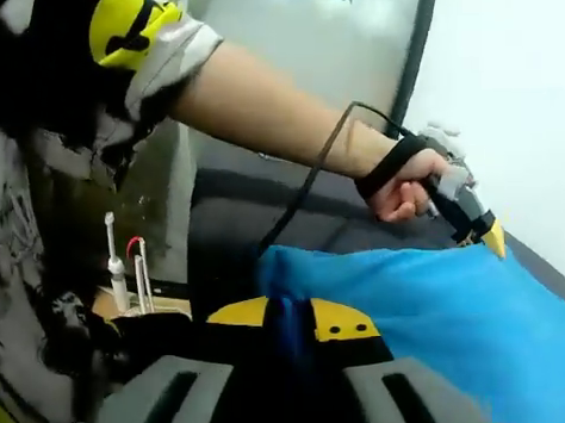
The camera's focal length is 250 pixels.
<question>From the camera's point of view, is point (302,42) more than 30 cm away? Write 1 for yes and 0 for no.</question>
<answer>1</answer>
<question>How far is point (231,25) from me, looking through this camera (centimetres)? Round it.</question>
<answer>60 cm</answer>
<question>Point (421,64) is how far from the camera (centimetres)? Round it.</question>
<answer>76 cm</answer>
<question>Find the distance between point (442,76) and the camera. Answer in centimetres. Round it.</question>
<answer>67 cm</answer>
